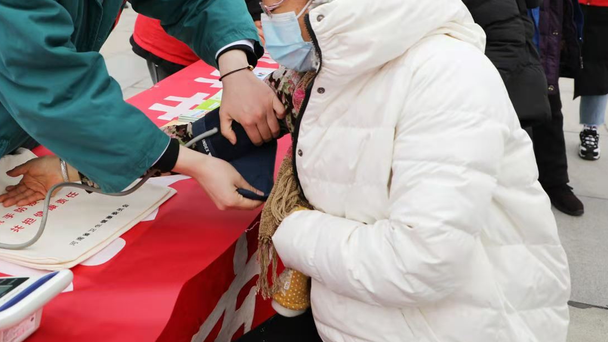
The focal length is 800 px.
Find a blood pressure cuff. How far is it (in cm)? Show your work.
Pixel: (238, 154)
Opposite edges: (197, 120), (272, 182)
Size in the image = sqrt((272 - 197)^2 + (182 - 120)^2) = 97 px
Real size ≈ 19.6 cm
Distance = focal length * real size / size in the image = 800 * 19.6 / 97 = 161.6 cm
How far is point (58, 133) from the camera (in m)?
1.299
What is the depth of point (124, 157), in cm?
132.3
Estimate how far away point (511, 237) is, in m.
1.315
